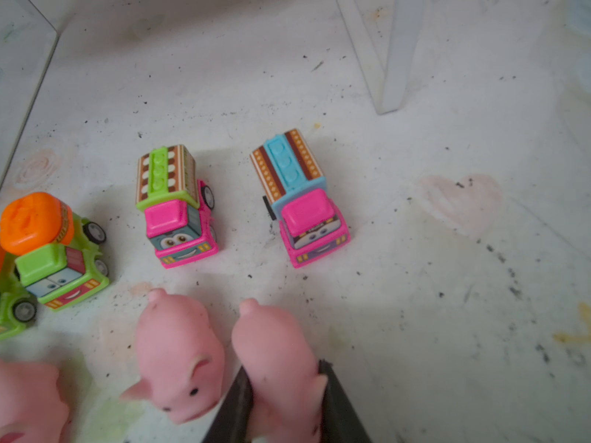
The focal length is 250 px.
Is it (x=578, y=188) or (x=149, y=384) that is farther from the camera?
(x=578, y=188)

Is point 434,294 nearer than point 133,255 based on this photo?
Yes

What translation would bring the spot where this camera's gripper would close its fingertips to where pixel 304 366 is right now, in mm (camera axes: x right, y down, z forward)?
(8, -11, -14)

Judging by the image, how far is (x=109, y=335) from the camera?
0.121m

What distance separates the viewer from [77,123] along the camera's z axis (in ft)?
0.639

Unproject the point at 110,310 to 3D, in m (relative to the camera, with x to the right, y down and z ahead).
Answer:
(-0.099, 0.044, 0.127)

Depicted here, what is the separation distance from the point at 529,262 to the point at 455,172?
0.048 metres

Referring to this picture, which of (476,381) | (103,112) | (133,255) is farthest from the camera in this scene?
(103,112)

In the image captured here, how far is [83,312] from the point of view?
0.129 m

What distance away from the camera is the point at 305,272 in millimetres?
120

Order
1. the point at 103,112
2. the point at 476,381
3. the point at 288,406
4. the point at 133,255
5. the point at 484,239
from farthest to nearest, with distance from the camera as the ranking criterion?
the point at 103,112 → the point at 133,255 → the point at 484,239 → the point at 476,381 → the point at 288,406

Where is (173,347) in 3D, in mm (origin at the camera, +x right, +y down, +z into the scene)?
(-47, 45, 91)

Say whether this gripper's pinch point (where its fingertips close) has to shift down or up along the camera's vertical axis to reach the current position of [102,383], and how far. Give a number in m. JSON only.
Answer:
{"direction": "down", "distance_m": 0.018}

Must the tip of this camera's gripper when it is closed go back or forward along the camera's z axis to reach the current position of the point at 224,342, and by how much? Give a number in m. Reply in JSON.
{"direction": "forward", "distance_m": 0.021}

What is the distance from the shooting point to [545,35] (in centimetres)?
15.7

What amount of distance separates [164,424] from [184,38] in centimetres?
25.9

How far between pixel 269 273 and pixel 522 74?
174 mm

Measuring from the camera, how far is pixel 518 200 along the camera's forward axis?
12.0 centimetres

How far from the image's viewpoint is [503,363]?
0.312ft

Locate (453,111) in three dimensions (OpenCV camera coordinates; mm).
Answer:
(87, -57, 145)

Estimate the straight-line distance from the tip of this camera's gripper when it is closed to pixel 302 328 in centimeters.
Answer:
2.2

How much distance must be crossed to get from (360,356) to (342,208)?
65mm

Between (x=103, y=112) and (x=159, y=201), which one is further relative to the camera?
(x=103, y=112)

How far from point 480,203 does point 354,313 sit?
78 mm

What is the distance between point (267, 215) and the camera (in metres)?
0.136

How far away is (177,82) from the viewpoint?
0.195 meters

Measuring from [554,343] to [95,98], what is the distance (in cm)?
31.7
